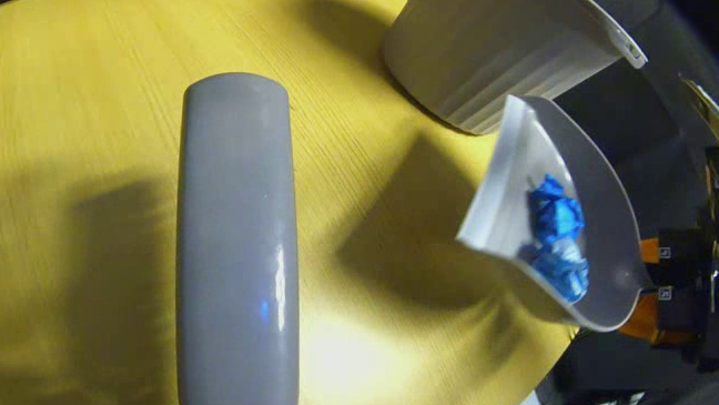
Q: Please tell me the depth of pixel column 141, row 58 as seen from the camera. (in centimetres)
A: About 20cm
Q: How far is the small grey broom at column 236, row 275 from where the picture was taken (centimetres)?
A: About 8cm
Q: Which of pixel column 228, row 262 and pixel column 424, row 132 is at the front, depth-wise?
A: Pixel column 228, row 262
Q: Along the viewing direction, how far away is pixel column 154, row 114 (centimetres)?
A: About 18cm
